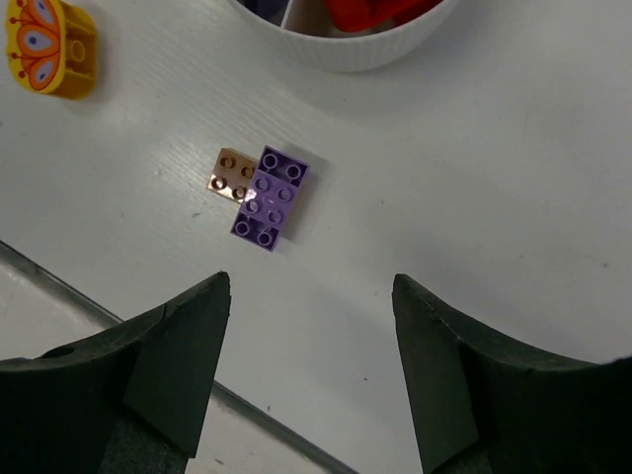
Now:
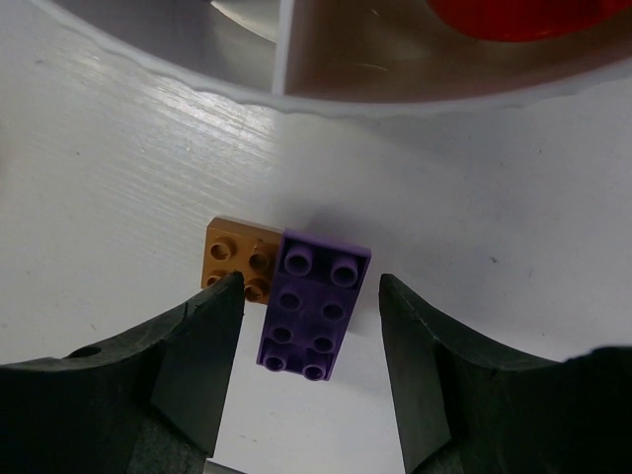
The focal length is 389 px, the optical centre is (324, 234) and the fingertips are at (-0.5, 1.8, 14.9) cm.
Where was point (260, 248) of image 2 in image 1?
[249, 165]
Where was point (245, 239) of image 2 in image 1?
[241, 160]
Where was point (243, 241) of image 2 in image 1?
[240, 161]
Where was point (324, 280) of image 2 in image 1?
[282, 173]
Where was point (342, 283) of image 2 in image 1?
[292, 177]
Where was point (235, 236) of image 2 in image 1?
[236, 156]
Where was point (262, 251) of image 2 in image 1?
[249, 166]
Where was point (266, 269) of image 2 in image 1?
[251, 174]
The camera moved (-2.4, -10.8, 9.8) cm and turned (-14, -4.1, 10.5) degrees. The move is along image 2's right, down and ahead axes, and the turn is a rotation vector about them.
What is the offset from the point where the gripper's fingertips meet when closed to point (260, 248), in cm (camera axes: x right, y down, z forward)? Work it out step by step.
Same point in image 1: (249, 165)
Lens distortion: small
With the camera's turn undone = (249, 165) rotated by (14, 4.1, -10.5) degrees = (252, 76)
Disparity in y = 76 - 248 = -172 px
Pixels from centre = 76 - 234 = -158 px
Depth = (focal length * move down - pixels from centre * move ahead) / disparity = (389 * (-10.8) - (-158) * 9.8) / (-172) = (-4201.2 - (-1548.4)) / (-172) = -2652.8 / (-172) = 15.4 cm
Right of the camera = (x - centre x) * depth / focal length = (260 - 324) * 15.4 / 389 = -2.5 cm
Down from the camera = (y - centre y) * depth / focal length = (248 - 234) * 15.4 / 389 = 0.6 cm
From the fingertips = (right, down, depth) - fingertips = (-2.5, 0.6, 15.4) - (-0.5, 1.8, 14.9) = (-2.0, -1.2, 0.5) cm
Between the fingers? maybe
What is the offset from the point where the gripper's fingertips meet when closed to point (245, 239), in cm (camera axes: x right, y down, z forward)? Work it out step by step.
Same point in image 1: (241, 160)
Lens distortion: small
With the camera's turn undone = (241, 160) rotated by (14, 4.1, -10.5) degrees = (243, 72)
Disparity in y = 72 - 239 = -167 px
Pixels from centre = 72 - 234 = -162 px
Depth = (focal length * move down - pixels from centre * move ahead) / disparity = (389 * (-10.8) - (-162) * 9.8) / (-167) = (-4201.2 - (-1587.6)) / (-167) = -2613.6 / (-167) = 15.7 cm
Right of the camera = (x - centre x) * depth / focal length = (245 - 324) * 15.7 / 389 = -3.2 cm
Down from the camera = (y - centre y) * depth / focal length = (239 - 234) * 15.7 / 389 = 0.2 cm
From the fingertips = (right, down, depth) - fingertips = (-3.2, 0.2, 15.7) - (-0.5, 1.8, 14.9) = (-2.7, -1.6, 0.8) cm
Between the fingers? no
